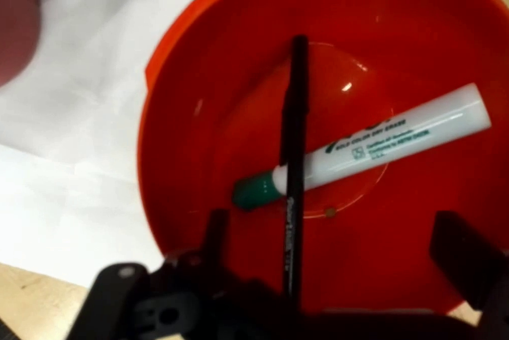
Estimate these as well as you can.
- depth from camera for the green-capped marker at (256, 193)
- Approximately 18.8cm.
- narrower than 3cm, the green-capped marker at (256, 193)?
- Yes
